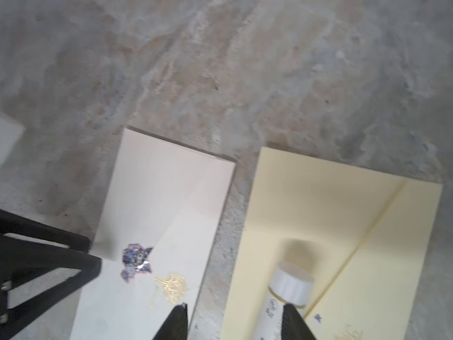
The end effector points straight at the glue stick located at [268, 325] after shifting 2.6 cm to the right and 5.1 cm down.
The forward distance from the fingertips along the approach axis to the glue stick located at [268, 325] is 3.2 cm.
